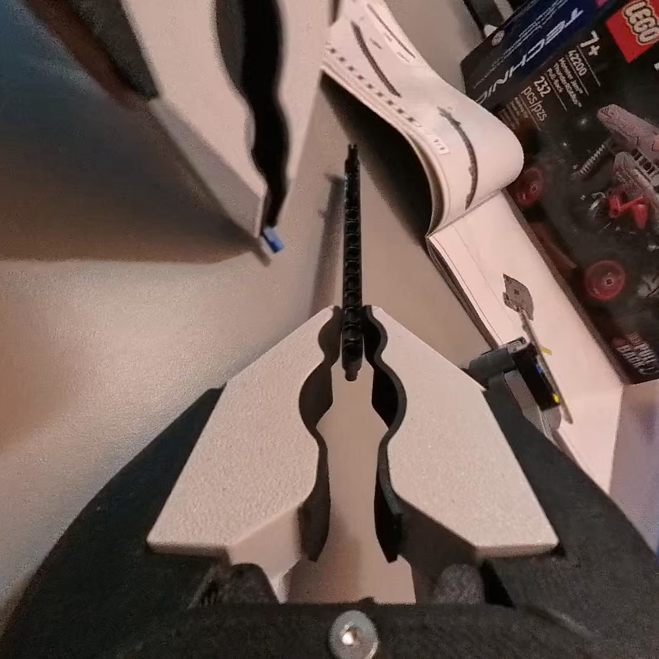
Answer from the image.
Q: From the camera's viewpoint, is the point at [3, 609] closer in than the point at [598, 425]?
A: Yes.
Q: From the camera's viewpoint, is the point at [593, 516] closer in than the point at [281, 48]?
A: Yes.
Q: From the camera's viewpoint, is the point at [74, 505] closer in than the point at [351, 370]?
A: Yes.
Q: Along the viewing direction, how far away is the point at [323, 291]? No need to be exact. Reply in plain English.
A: The point at [323, 291] is at a depth of 0.18 m.
